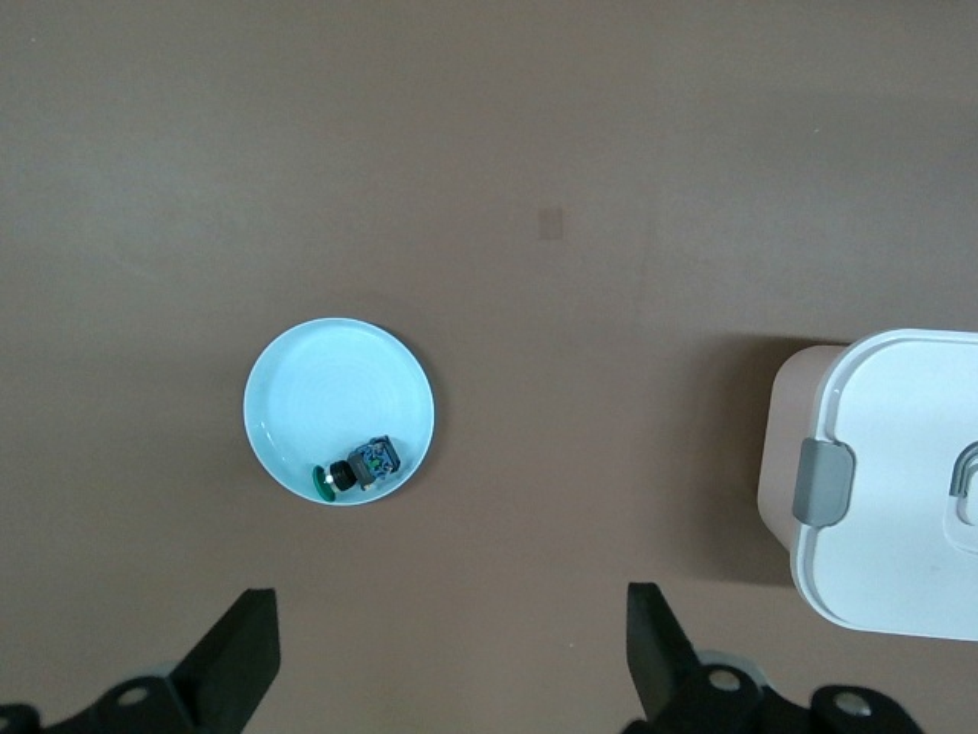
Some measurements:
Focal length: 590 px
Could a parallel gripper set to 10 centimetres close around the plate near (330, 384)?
Nope

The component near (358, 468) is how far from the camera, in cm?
About 56.5 centimetres

